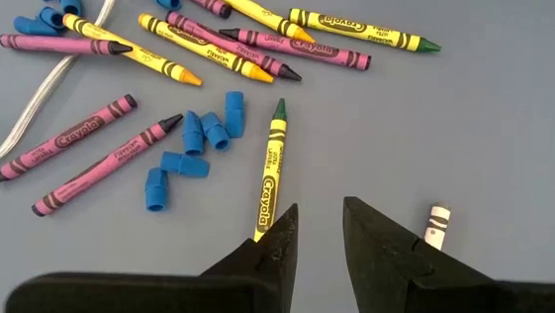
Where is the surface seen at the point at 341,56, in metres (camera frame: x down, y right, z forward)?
(-0.058, 0.037, 0.185)

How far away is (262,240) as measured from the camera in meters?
0.074

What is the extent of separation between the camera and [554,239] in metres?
0.159

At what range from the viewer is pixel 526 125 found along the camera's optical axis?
0.175 metres

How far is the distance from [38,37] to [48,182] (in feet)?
0.290

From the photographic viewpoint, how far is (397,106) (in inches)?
7.14

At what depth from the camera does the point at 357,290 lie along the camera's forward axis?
86mm

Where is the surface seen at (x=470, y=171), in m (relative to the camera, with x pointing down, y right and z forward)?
(0.008, 0.104, 0.170)

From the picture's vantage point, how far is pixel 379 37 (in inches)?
7.40

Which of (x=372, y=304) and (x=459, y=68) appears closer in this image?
(x=372, y=304)

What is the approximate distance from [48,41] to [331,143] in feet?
0.577

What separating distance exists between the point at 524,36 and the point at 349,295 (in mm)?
184

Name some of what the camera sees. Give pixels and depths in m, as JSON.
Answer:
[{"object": "yellow crayon", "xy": [271, 169], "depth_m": 0.169}]

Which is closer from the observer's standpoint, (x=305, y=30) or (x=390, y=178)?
(x=390, y=178)

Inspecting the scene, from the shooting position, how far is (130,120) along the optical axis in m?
0.187

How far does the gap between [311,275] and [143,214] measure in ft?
0.308

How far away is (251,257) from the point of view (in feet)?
0.215

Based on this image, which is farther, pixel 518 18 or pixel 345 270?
pixel 518 18
